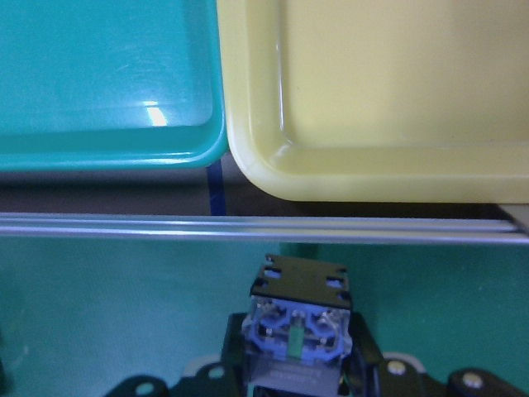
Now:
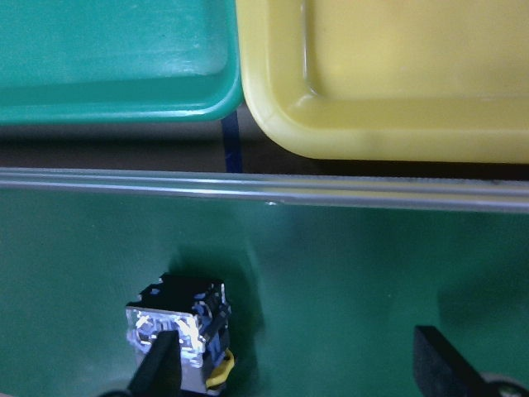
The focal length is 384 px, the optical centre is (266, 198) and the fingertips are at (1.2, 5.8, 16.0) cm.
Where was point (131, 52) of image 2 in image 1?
[123, 105]
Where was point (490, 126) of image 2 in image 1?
[441, 172]
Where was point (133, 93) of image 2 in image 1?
[125, 143]
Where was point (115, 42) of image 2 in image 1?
[107, 96]
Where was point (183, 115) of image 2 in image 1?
[173, 163]
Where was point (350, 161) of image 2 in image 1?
[323, 203]
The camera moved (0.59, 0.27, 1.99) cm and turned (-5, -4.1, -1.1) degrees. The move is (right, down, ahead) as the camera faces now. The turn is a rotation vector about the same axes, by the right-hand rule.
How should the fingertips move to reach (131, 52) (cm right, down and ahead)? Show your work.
In image 1: (123, 105)
Lens distortion: small
Corrected for the turn = (123, 105) rotated by (5, 4.1, 1.1) degrees = (152, 69)
Parallax in x = 152 - 131 = 21 px
Pixels from centre = 152 - 266 = -114 px
Depth = (focal length × move right - pixels from centre × move ahead) / parallax = (384 × 0.59 - (-114) × 1.99) / 21 = (226.56 - (-226.86)) / 21 = 453.42 / 21 = 21.6 cm
Right of the camera = (x - centre x) × depth / focal length = (131 - 266) × 21.6 / 384 = -7.6 cm
Down from the camera = (y - centre y) × depth / focal length = (52 - 198) × 21.6 / 384 = -8.2 cm
Offset = (right, down, depth) - fingertips = (-7.6, -8.2, 21.6) - (1.2, 5.8, 16.0) = (-8.8, -14.0, 5.6) cm
Between the fingers? no
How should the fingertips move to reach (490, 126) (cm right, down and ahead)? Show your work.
In image 1: (441, 172)
Lens distortion: small
Corrected for the turn = (441, 172) rotated by (5, 4.1, 1.1) degrees = (478, 140)
Parallax in y = 140 - 126 = 14 px
Pixels from centre = 140 - 198 = -58 px
Depth = (focal length × move down - pixels from centre × move ahead) / parallax = (384 × 0.27 - (-58) × 1.99) / 14 = (103.68 - (-115.42)) / 14 = 219.1 / 14 = 15.7 cm
Right of the camera = (x - centre x) × depth / focal length = (490 - 266) × 15.7 / 384 = 9.2 cm
Down from the camera = (y - centre y) × depth / focal length = (126 - 198) × 15.7 / 384 = -2.9 cm
Offset = (right, down, depth) - fingertips = (9.2, -2.9, 15.7) - (1.2, 5.8, 16.0) = (8.0, -8.7, -0.3) cm
Between the fingers? no
